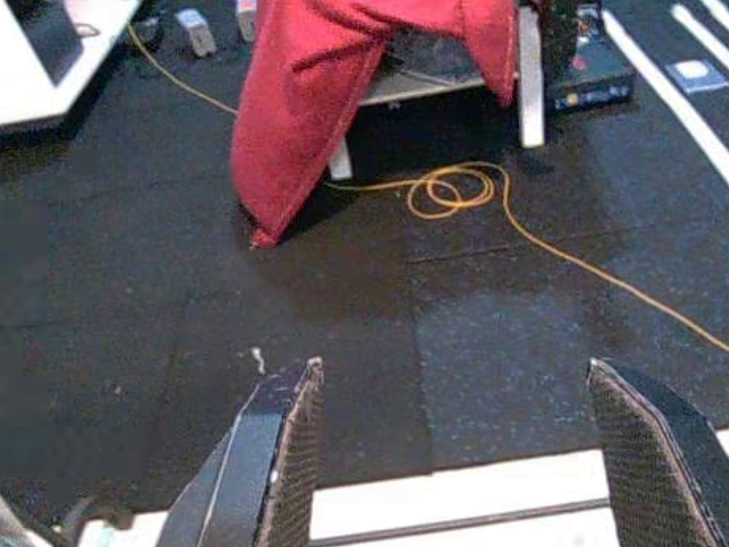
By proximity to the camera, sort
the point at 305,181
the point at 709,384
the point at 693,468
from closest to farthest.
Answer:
the point at 693,468 < the point at 709,384 < the point at 305,181

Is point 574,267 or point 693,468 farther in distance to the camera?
point 574,267

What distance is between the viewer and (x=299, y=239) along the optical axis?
1289 mm

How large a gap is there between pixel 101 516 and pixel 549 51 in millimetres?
960

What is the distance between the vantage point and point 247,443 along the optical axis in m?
0.086

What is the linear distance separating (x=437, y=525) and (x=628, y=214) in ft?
2.204

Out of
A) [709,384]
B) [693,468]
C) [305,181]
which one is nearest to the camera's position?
[693,468]

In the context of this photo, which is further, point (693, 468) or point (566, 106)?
point (566, 106)

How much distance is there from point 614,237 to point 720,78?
601 mm

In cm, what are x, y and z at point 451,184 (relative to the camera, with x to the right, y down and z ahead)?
(18.2, -18.6, 131.7)

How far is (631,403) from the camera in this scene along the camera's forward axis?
0.302ft

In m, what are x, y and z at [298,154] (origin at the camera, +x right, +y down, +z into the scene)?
(-0.118, -0.216, 1.167)

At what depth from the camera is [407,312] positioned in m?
1.088

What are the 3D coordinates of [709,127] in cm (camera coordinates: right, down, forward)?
(71.0, -30.2, 127.6)

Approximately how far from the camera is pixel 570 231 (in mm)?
1142

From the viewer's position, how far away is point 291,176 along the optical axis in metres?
1.194

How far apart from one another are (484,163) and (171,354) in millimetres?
731

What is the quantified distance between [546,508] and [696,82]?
1088mm

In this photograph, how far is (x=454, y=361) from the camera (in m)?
0.990

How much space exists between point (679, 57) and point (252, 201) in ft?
3.529

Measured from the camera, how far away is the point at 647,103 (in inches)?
54.32

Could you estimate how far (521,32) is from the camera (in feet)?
3.714
